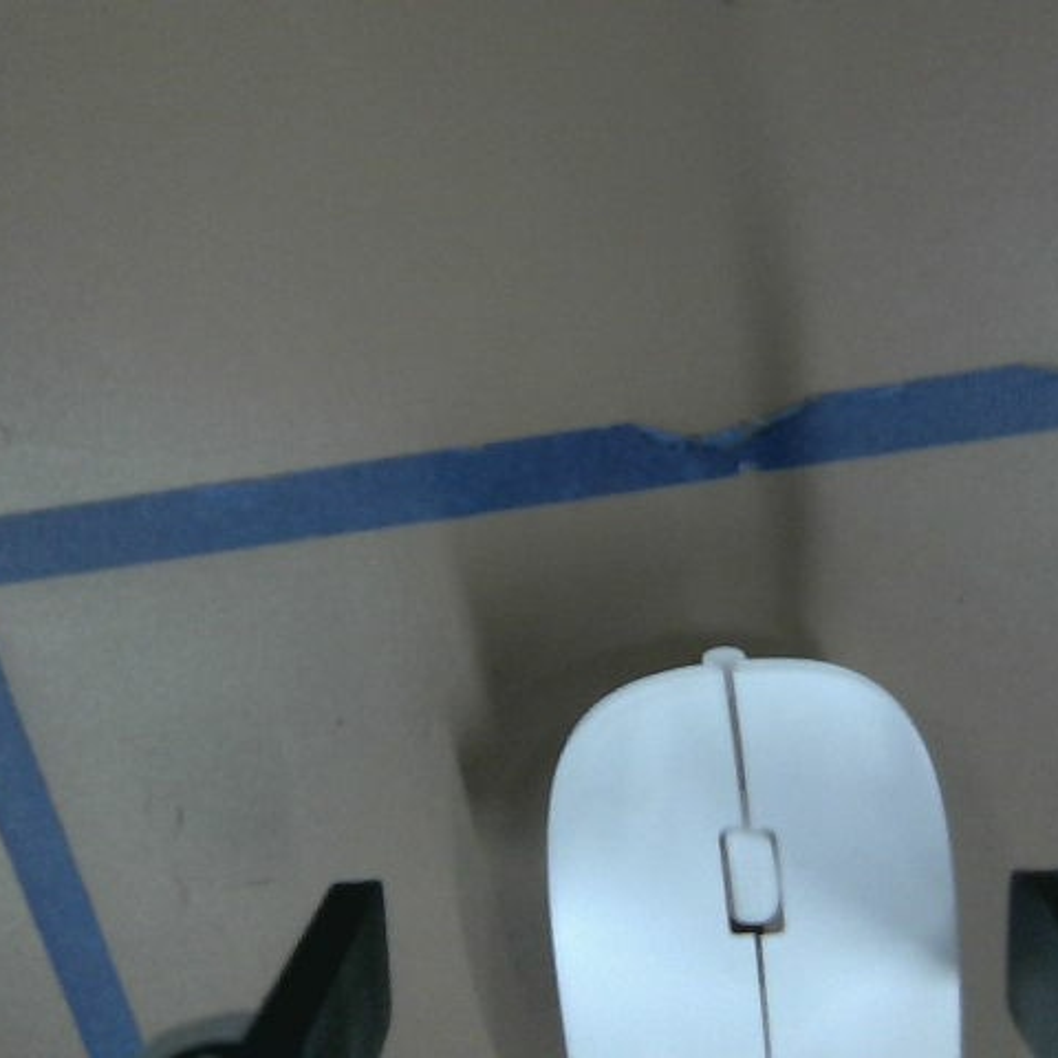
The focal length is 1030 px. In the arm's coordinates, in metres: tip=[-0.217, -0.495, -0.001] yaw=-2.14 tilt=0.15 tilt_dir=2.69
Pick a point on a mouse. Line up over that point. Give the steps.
Mouse: at (750, 860)
Where the gripper would land: (690, 898)
Gap right in the image ≈ 0.007 m
Gap up in the image ≈ 0.017 m
Image right, in the arm's axes = (cos(yaw), sin(yaw)) = (cos(-2.14), sin(-2.14)) = (-0.539, -0.842)
Image up, in the arm's axes = (-sin(yaw), cos(yaw)) = (0.842, -0.539)
Move = gap right × image right + gap up × image up = 0.007 × (-0.539, -0.842) + 0.017 × (0.842, -0.539) = (0.011, -0.015) m
New position = tip + move = (-0.217, -0.495) + (0.011, -0.015) = (-0.206, -0.510) m
Distance to move = √(0.011² + (-0.015)²) = 0.019 m
Lined up before moving (within 0.02 m)? 0.019 < 0.02, so yes
